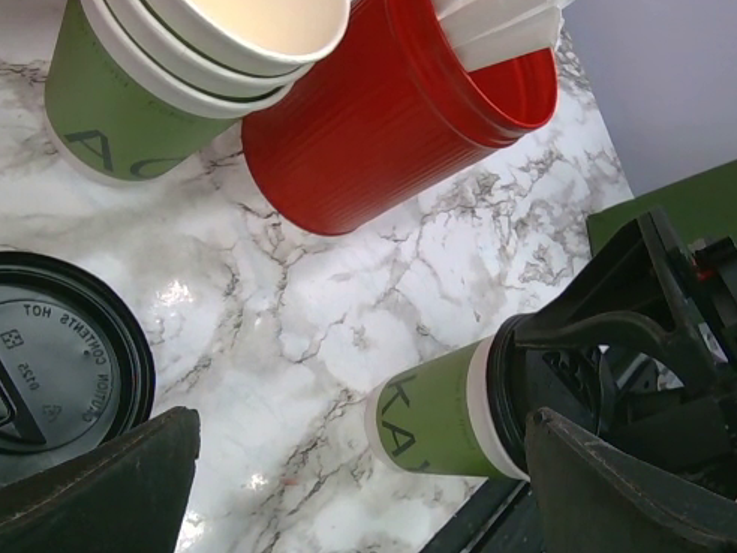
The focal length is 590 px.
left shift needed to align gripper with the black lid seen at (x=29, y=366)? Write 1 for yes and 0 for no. 1
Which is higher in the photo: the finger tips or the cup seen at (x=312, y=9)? The cup seen at (x=312, y=9) is higher in the photo.
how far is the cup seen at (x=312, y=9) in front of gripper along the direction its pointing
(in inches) Roughly 5.9 in ahead of the tips.
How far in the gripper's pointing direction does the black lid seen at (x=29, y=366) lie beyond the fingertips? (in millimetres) Around 55 mm to go.
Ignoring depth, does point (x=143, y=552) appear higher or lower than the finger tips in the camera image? In the camera image, point (x=143, y=552) appears lower than the finger tips.
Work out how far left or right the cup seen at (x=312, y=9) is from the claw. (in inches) From here, 0.8 in left.
